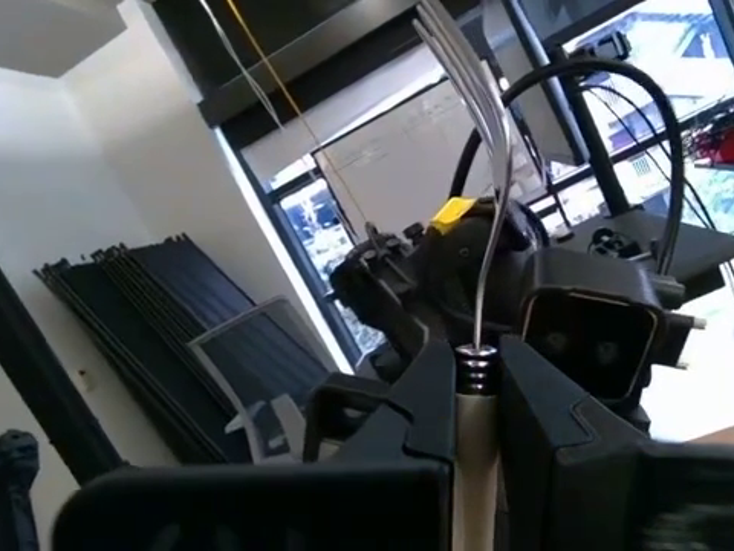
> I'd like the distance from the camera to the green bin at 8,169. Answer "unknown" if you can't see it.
unknown
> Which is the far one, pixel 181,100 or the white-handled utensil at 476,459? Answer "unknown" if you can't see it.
Of pixel 181,100 and the white-handled utensil at 476,459, the one sitting further away is pixel 181,100.
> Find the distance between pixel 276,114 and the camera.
From where the picture was taken, pixel 276,114 is about 3.31 m away.
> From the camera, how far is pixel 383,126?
By my estimate, pixel 383,126 is 2.89 m from the camera.
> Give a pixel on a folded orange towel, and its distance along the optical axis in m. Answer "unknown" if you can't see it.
unknown
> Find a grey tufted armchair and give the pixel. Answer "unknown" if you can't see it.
unknown
